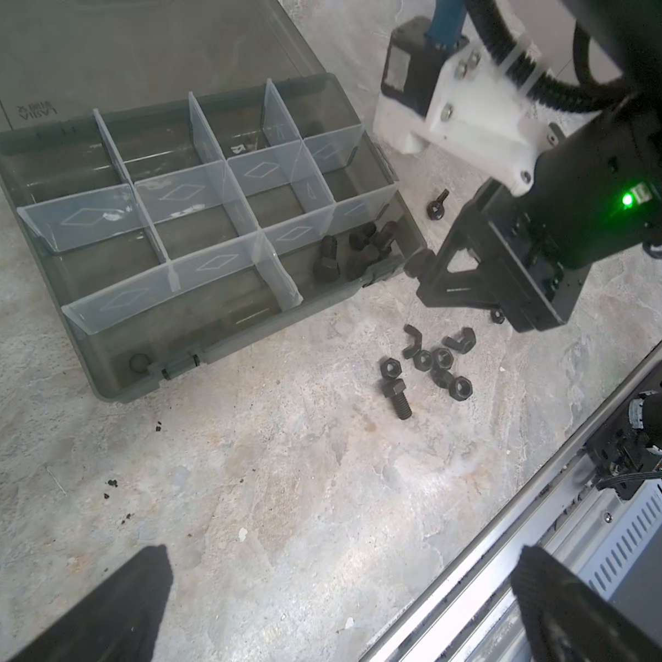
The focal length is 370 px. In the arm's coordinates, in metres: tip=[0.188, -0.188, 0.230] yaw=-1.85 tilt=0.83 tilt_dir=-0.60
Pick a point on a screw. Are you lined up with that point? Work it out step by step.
Screw: at (436, 210)
Where the gripper would land if lowered straight down: (254, 501)
Offset right in the image ≈ 0.183 m
Offset up in the image ≈ 0.291 m
Image right, in the arm's axes = (cos(yaw), sin(yaw)) = (cos(-1.85), sin(-1.85)) = (-0.276, -0.961)
Image up, in the arm's axes = (-sin(yaw), cos(yaw)) = (0.961, -0.276)
Move = offset right × image right + offset up × image up = 0.183 × (-0.276, -0.961) + 0.291 × (0.961, -0.276) = (0.229, -0.256) m
Goal = tip + move = (0.188, -0.188) + (0.229, -0.256) = (0.417, -0.444) m
Distance to move = √(0.229² + (-0.256)²) = 0.343 m
Lined up (within 0.02 m)? 0.343 ≥ 0.02, so no
